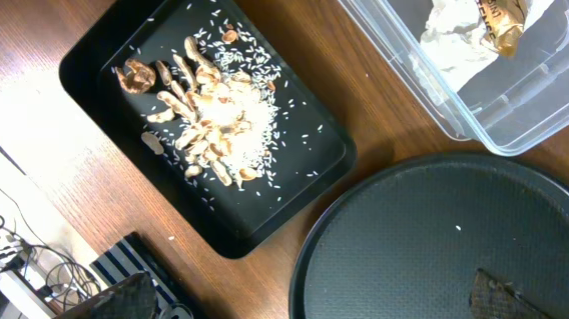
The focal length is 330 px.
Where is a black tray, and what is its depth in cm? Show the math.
Location: (149, 27)
Endpoints: (140, 169), (273, 48)
Apparent span = √((273 − 140)² + (169 − 48)²) = 180 px
Actual span ≈ 19.5 cm
Depth = focal length × actual span / apparent span = 330 × 19.5 / 180 = 35.8 cm
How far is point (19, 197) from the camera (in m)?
1.354
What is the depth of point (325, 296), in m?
0.391
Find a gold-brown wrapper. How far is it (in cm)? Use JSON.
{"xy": [512, 10], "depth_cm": 28.3}
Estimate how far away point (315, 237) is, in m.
0.368
